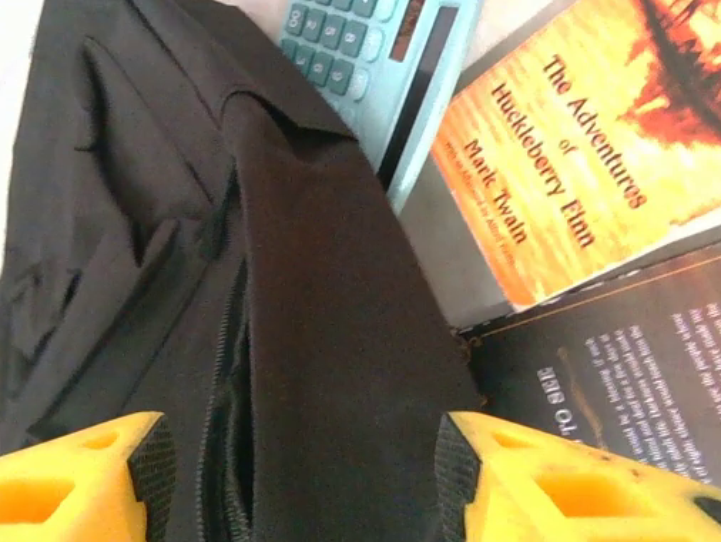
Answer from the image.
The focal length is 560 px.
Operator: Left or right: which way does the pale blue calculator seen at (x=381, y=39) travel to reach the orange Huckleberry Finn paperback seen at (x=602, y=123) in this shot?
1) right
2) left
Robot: 1)
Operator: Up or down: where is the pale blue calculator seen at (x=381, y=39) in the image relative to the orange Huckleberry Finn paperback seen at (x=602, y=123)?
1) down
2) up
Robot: 2)
